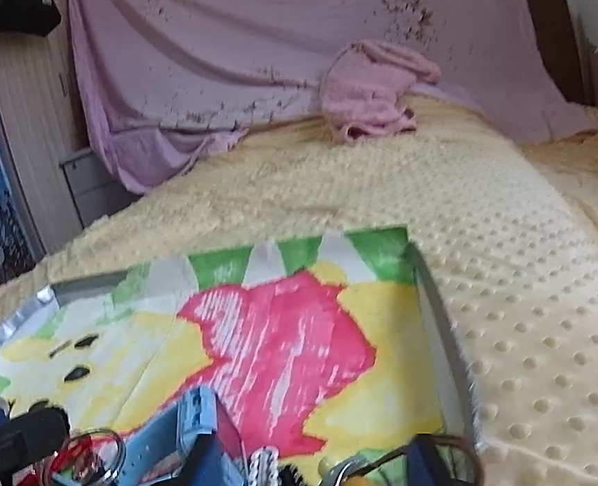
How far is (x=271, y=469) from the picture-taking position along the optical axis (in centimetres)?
16.6

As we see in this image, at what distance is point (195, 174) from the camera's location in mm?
1002

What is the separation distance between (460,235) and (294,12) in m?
1.34

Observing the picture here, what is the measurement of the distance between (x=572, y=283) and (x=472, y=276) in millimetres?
80

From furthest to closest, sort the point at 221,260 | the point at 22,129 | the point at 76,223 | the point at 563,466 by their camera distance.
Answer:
the point at 76,223
the point at 22,129
the point at 221,260
the point at 563,466

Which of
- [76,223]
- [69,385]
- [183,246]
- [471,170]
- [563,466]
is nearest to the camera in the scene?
[563,466]

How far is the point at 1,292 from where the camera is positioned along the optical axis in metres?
0.50

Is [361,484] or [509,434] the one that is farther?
[509,434]

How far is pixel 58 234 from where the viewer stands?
135.4cm

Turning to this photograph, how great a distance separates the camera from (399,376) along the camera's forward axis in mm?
220

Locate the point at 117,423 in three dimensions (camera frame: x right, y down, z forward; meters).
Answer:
(-0.107, 0.100, 0.217)

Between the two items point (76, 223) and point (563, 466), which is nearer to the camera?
point (563, 466)

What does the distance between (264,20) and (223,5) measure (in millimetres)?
177

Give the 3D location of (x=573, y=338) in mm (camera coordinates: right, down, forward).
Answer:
(163, 49, 211)

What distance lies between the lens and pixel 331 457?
0.17 meters

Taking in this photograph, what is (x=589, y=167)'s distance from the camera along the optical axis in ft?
2.55

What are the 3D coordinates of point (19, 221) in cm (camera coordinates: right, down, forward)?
(-87.8, -11.4, 115.4)

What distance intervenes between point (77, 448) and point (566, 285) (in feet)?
1.09

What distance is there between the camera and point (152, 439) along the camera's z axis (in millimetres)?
170

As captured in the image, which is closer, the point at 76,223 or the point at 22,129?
the point at 22,129

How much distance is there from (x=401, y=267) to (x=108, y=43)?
155.4 centimetres

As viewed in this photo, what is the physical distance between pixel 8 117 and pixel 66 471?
1.41 meters

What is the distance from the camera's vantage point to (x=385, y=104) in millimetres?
1018
